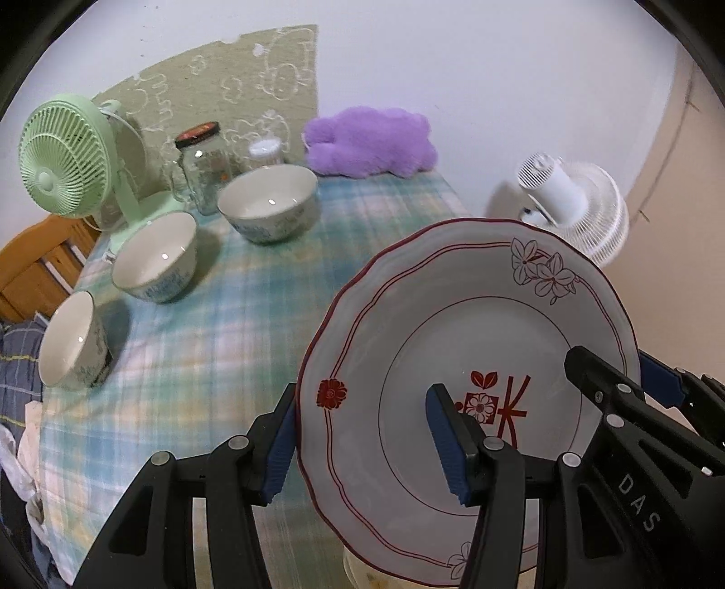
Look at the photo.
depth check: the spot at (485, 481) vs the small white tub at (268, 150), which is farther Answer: the small white tub at (268, 150)
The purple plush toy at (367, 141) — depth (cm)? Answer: Close to 37.8 centimetres.
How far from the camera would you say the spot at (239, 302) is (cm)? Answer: Maybe 28.2 centimetres.
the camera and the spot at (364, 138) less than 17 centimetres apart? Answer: no
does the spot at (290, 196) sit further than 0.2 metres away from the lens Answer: yes
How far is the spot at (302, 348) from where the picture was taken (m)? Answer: The depth is 0.257 metres.
